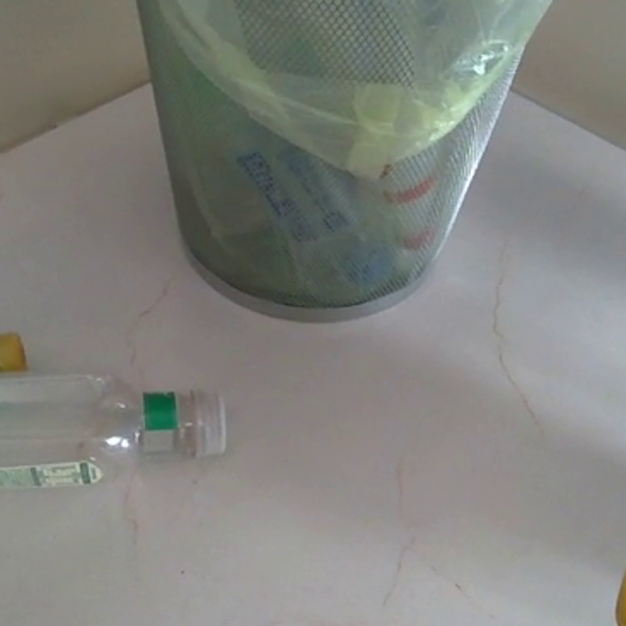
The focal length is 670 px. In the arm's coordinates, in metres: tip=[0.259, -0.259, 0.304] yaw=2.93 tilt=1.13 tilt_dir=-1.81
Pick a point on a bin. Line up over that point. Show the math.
Bin: pixel (316, 220)
Spot straight below the gripper: below the image
Offset right in the image ≈ 0.029 m
Offset up in the image ≈ 0.278 m
Image right, in the arm's axes = (cos(yaw), sin(yaw)) = (cos(2.93), sin(2.93)) = (-0.978, 0.210)
Image up, in the arm's axes = (-sin(yaw), cos(yaw)) = (-0.210, -0.978)
Move = offset right × image right + offset up × image up = 0.029 × (-0.978, 0.210) + 0.278 × (-0.210, -0.978) = (-0.087, -0.266) m
New position = tip + move = (0.259, -0.259) + (-0.087, -0.266) = (0.172, -0.525) m
Distance to move = √((-0.087)² + (-0.266)²) = 0.280 m
Lined up before moving (within 0.02 m)? 0.280 ≥ 0.02, so no
